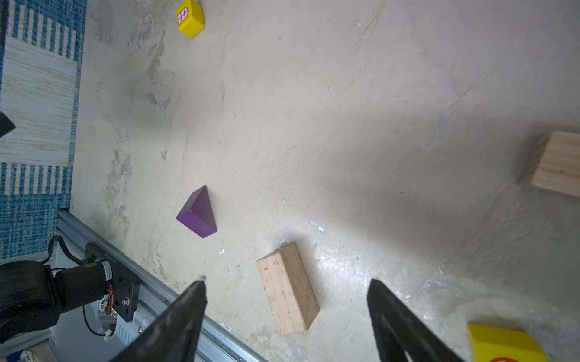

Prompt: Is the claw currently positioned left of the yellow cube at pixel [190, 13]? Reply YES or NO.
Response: NO

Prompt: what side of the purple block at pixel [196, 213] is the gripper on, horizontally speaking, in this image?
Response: Right

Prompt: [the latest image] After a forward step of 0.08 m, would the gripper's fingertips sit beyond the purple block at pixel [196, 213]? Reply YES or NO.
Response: NO

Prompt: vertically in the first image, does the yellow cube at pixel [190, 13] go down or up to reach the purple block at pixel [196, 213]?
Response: Down

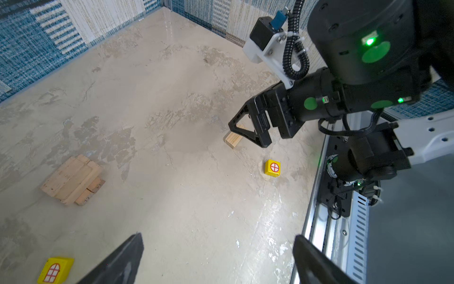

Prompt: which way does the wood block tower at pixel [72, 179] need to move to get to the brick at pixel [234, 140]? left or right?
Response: Right

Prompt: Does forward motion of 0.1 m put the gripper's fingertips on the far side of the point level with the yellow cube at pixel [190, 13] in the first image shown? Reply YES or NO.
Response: NO

